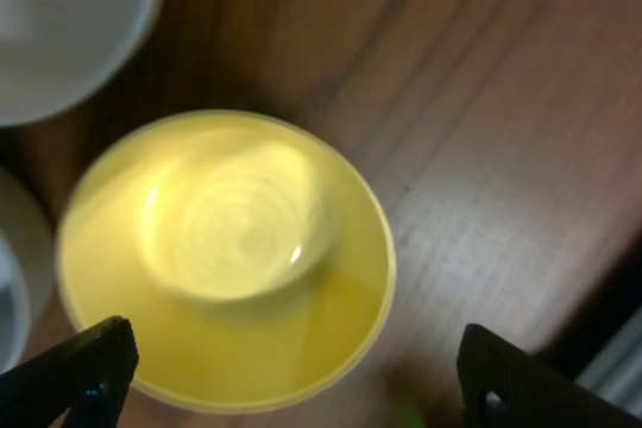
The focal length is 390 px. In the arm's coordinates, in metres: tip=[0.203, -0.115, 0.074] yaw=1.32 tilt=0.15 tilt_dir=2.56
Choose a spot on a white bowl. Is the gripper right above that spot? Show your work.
White bowl: at (16, 57)
Spot straight below the gripper: (283, 233)
Offset right in the picture: about -0.107 m
Offset up in the picture: about 0.075 m
Picture right, in the arm's axes = (cos(yaw), sin(yaw)) = (cos(1.32), sin(1.32)) = (0.248, 0.969)
Picture up, in the arm's axes = (-sin(yaw), cos(yaw)) = (-0.969, 0.248)
Move = offset right * picture right + offset up * picture up = -0.107 * (0.248, 0.969) + 0.075 * (-0.969, 0.248) = (-0.099, -0.085) m
Target = tip + move = (0.203, -0.115) + (-0.099, -0.085) = (0.104, -0.200) m
Length of the move = sqrt((-0.099)^2 + (-0.085)^2) = 0.130 m
Lined up (within 0.02 m)? 0.130 >= 0.02, so no
